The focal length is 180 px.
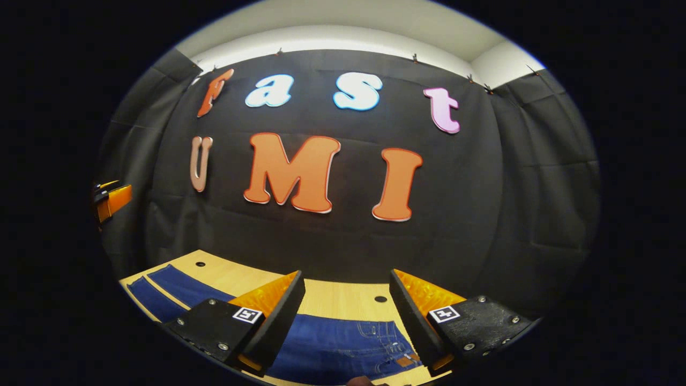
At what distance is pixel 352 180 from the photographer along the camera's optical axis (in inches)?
23.83

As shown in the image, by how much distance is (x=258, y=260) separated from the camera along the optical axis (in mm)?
659

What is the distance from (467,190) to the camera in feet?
2.002

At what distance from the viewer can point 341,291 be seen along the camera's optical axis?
2.038 feet

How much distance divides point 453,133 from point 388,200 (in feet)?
1.474

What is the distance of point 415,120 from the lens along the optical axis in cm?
58.0

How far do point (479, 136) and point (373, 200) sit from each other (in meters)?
0.632

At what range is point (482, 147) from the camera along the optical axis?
57.8 cm

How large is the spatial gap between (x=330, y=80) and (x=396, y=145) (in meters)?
0.426

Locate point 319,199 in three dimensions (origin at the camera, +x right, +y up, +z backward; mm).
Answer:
(-87, -10, -603)

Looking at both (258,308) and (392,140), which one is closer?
(258,308)

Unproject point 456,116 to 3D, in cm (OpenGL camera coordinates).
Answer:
(50.8, 41.5, -57.3)

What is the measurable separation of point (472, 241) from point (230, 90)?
1.460 m

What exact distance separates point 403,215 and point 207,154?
89.5cm

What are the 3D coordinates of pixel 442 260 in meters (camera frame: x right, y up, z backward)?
(0.462, -0.338, -0.658)

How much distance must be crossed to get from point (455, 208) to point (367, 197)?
0.397 m

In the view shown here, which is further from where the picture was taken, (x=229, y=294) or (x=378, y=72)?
(x=378, y=72)

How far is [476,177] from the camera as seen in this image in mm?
599

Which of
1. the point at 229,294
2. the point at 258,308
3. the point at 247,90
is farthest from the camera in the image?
the point at 247,90

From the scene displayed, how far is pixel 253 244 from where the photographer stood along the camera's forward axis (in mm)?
642

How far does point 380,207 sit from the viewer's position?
0.621 metres

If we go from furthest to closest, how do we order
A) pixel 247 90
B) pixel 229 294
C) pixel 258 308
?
pixel 247 90 → pixel 229 294 → pixel 258 308
